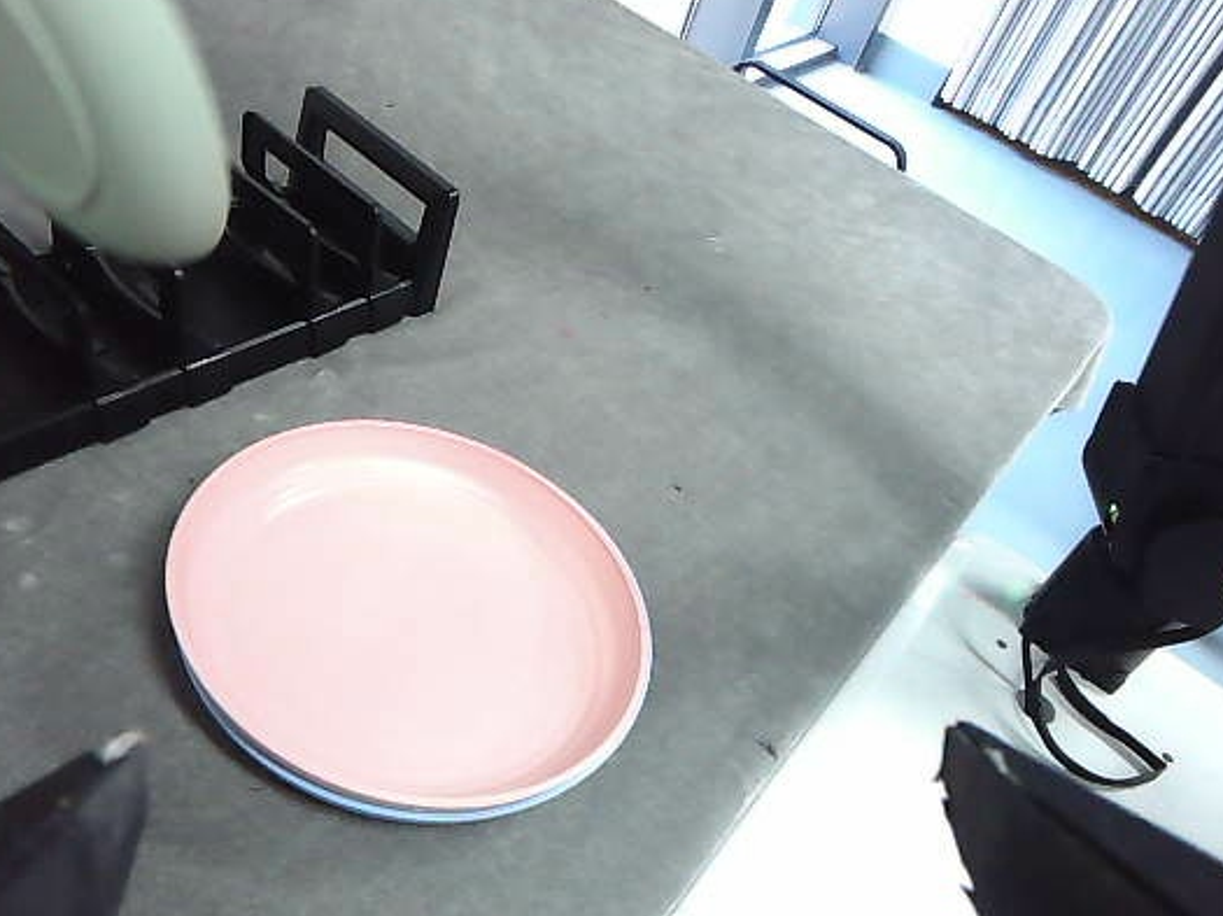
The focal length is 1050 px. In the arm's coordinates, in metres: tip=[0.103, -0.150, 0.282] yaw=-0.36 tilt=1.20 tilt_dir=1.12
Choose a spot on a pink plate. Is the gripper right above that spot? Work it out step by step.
Pink plate: at (406, 616)
Spot straight below the gripper: below the image
Offset right in the image ≈ -0.007 m
Offset up in the image ≈ 0.239 m
Image right, in the arm's axes = (cos(yaw), sin(yaw)) = (cos(-0.36), sin(-0.36)) = (0.936, -0.352)
Image up, in the arm's axes = (-sin(yaw), cos(yaw)) = (0.352, 0.936)
Move = offset right × image right + offset up × image up = -0.007 × (0.936, -0.352) + 0.239 × (0.352, 0.936) = (0.078, 0.226) m
Goal = tip + move = (0.103, -0.150) + (0.078, 0.226) = (0.181, 0.076) m
Length of the move = √(0.078² + 0.226²) = 0.239 m
Lined up (within 0.02 m)? 0.239 ≥ 0.02, so no
